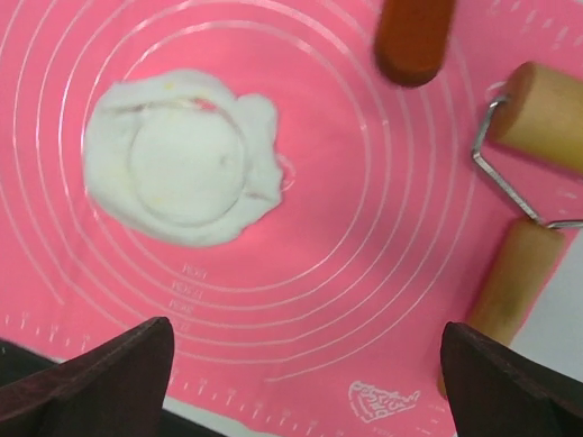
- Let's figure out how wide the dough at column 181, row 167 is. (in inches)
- 4.0 inches
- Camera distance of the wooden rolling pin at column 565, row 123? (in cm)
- 22.7 centimeters
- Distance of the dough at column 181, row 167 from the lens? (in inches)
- 10.3 inches
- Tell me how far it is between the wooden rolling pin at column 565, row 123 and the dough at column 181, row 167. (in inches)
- 7.6 inches
